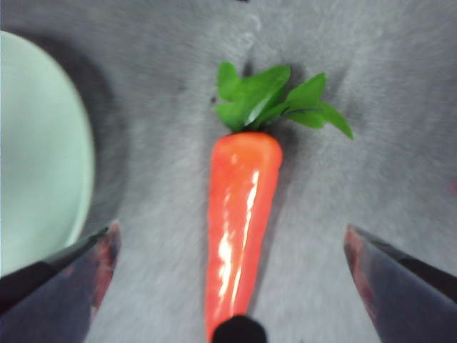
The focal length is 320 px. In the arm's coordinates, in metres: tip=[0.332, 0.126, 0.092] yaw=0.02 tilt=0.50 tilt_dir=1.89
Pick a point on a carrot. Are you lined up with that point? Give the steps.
Carrot: at (240, 192)
Where the gripper would land: (246, 225)
Offset right in the picture ≈ -0.004 m
Offset up in the picture ≈ 0.018 m
Picture right, in the arm's axes = (cos(yaw), sin(yaw)) = (cos(0.02), sin(0.02)) = (1.000, 0.020)
Picture up, in the arm's axes = (-sin(yaw), cos(yaw)) = (-0.020, 1.000)
Move = offset right × picture right + offset up × picture up = -0.004 × (1.000, 0.020) + 0.018 × (-0.020, 1.000) = (-0.004, 0.018) m
Target = tip + move = (0.332, 0.126) + (-0.004, 0.018) = (0.328, 0.144) m
Length of the move = √((-0.004)² + 0.018²) = 0.018 m
Lined up (within 0.02 m)? 0.018 < 0.02, so yes
